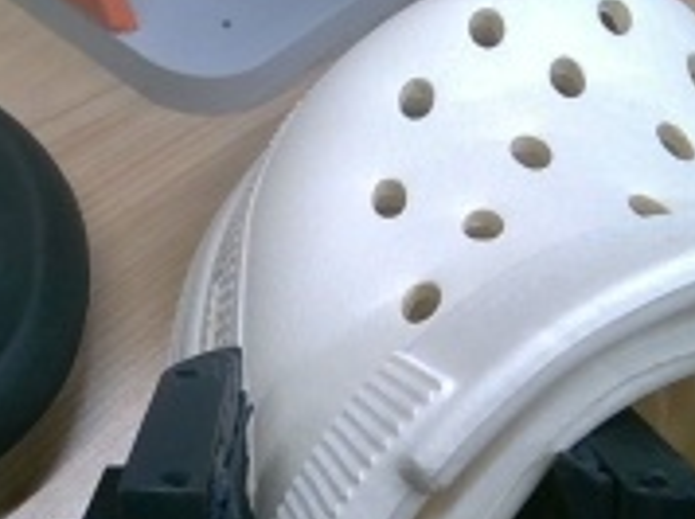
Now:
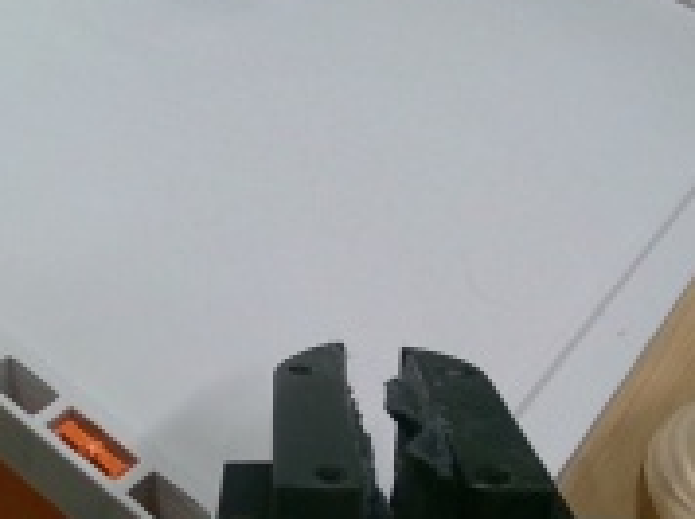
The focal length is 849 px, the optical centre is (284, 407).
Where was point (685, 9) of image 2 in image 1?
out of view
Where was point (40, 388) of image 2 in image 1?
out of view
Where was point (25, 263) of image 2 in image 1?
out of view
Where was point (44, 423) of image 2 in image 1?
out of view
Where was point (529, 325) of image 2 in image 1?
out of view
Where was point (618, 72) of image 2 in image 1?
out of view
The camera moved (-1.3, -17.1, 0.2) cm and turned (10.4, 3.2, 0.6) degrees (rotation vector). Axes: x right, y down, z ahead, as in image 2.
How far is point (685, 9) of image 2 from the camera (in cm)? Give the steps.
In image 1: out of view, so can't triangulate
Depth ~ 24.2 cm
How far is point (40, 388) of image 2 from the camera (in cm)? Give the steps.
In image 1: out of view, so can't triangulate
Depth ~ 11.1 cm
